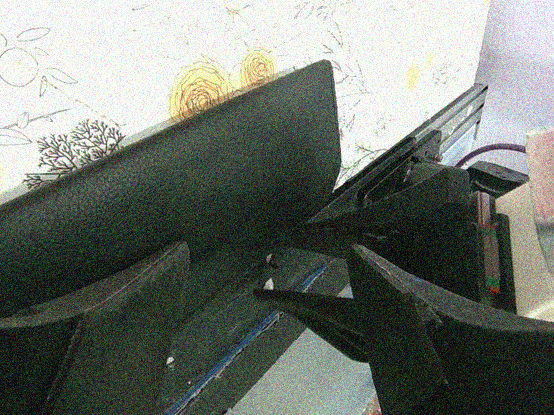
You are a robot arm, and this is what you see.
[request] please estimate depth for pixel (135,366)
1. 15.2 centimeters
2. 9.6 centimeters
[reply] 2.
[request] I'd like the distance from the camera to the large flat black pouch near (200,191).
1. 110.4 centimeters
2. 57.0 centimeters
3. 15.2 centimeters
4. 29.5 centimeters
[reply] 3.
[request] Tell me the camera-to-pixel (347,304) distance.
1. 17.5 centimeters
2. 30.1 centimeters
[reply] 1.
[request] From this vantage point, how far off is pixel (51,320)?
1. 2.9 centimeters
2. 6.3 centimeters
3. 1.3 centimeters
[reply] 2.
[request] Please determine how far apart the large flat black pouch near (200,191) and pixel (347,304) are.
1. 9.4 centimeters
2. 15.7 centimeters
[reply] 1.
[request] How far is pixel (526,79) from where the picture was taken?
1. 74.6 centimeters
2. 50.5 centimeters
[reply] 2.
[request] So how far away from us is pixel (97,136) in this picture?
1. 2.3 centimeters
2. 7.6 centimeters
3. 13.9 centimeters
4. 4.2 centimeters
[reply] 3.
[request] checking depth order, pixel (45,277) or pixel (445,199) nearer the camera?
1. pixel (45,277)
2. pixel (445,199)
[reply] 1.
